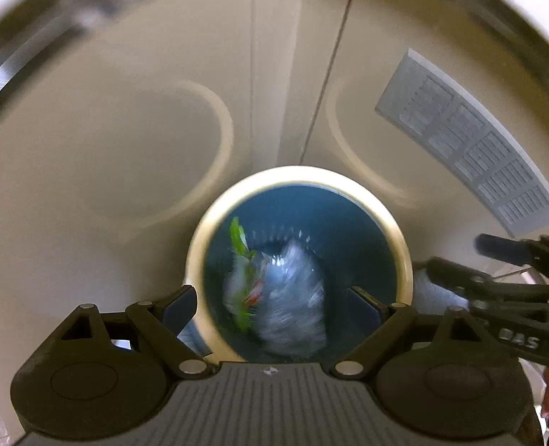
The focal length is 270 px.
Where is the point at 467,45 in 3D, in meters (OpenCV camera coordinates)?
(0.149, -0.138, 0.129)

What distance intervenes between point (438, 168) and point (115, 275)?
367mm

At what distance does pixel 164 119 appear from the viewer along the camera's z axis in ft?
0.559

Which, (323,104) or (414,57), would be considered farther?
(323,104)

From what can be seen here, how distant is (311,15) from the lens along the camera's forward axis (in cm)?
19.7

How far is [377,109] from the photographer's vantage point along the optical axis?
0.250 m

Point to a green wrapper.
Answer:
(239, 237)

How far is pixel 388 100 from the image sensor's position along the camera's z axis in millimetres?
232

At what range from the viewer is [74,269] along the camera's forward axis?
0.170 metres

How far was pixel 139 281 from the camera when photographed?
0.294 meters

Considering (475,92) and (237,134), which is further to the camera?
(237,134)

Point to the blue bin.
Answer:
(350, 216)

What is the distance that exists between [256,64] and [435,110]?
0.576 ft

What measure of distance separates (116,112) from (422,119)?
0.261 metres

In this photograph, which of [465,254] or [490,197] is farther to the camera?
[465,254]

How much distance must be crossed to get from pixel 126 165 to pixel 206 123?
0.087m

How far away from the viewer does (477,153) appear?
7.86 inches

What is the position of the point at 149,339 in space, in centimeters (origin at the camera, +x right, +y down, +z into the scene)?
(-3.8, 3.6, 6.9)

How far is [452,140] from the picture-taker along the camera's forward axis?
0.212m
